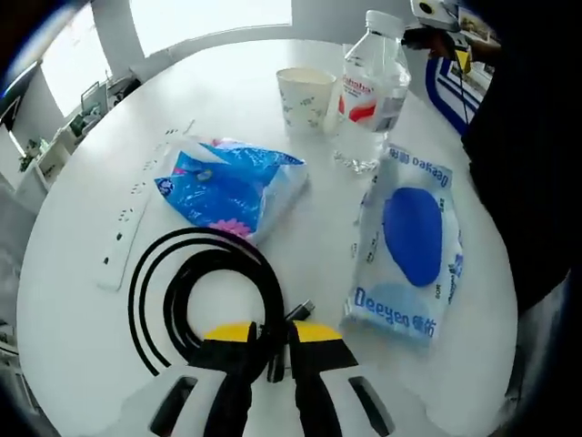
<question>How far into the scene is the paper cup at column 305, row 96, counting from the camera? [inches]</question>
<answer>6.8 in</answer>
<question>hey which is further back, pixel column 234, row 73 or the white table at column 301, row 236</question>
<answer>pixel column 234, row 73</answer>
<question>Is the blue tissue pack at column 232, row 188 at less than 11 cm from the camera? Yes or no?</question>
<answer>no</answer>
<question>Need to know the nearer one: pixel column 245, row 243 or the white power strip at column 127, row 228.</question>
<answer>pixel column 245, row 243</answer>
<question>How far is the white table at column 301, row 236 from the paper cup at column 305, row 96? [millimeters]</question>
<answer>151 mm</answer>
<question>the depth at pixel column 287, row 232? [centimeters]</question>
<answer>17.8 cm</answer>
